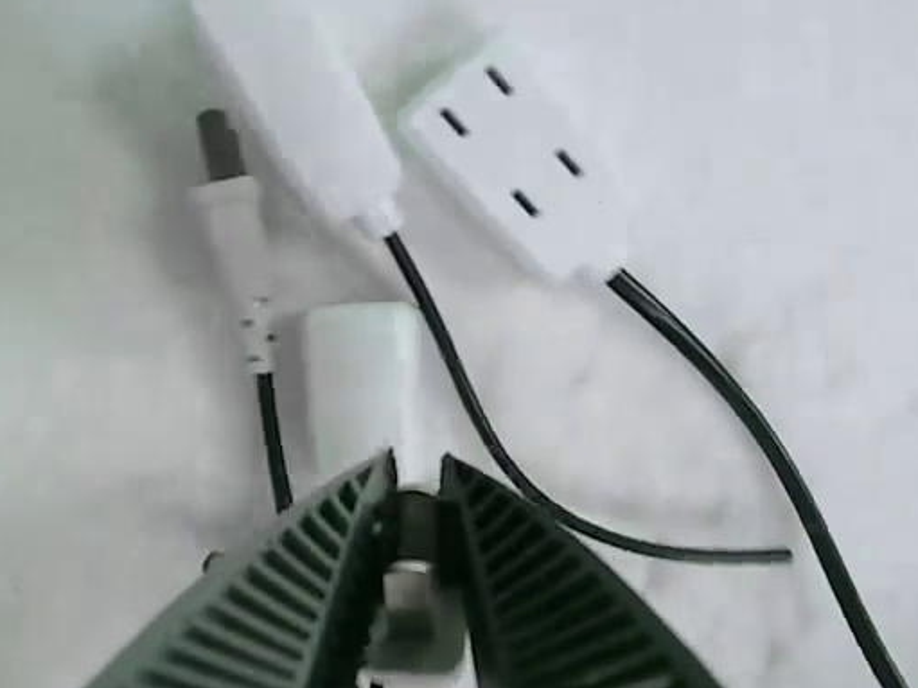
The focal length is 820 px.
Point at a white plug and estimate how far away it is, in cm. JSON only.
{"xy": [493, 133], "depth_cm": 15.0}
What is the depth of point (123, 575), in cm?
17.5
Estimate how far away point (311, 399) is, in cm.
14.4
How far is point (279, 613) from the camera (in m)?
0.09
